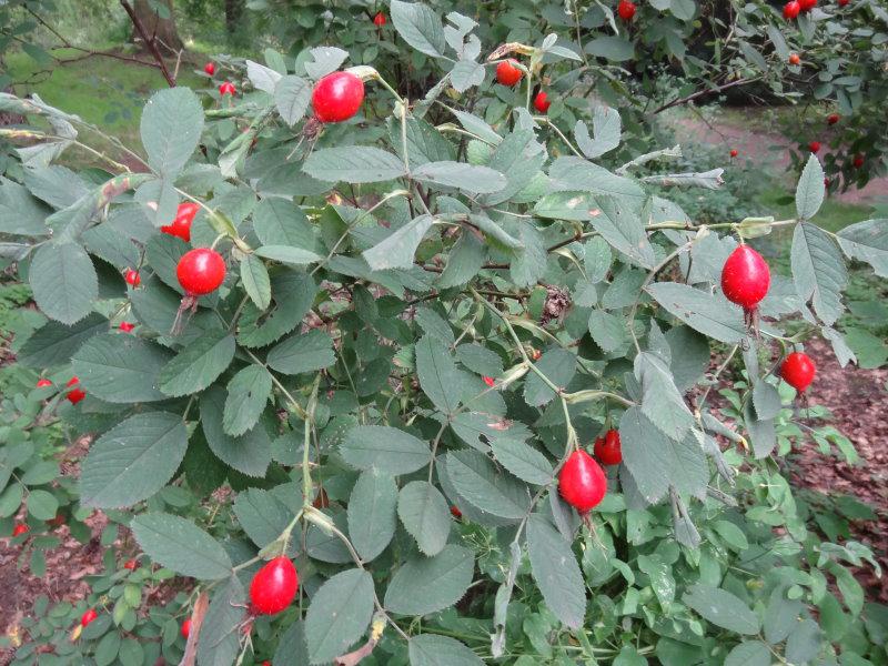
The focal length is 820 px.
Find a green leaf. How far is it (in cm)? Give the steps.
Location: (556, 572)
Edge pixels: (533, 514), (577, 626)
Size in pixels = √((577 − 533)² + (626 − 514)²) = 120 px
Actual size ≈ 4.1 cm
Depth = focal length × actual size ÷ size in pixels = 820 × 4.1 ÷ 120 = 28.0 cm
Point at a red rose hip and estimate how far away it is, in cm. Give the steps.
Location: (273, 586)
Edge pixels: (258, 614), (289, 559)
Size in pixels = √((289 − 258)² + (614 − 559)²) = 63 px
Actual size ≈ 2.0 cm
Depth = focal length × actual size ÷ size in pixels = 820 × 2.0 ÷ 63 = 26.0 cm
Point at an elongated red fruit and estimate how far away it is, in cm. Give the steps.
Location: (745, 278)
Edge pixels: (744, 245), (747, 310)
Size in pixels = √((747 − 744)² + (310 − 245)²) = 65 px
Actual size ≈ 2.2 cm
Depth = focal length × actual size ÷ size in pixels = 820 × 2.2 ÷ 65 = 27.8 cm
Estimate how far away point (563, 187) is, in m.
0.310
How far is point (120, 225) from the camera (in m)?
0.293
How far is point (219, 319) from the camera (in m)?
0.307
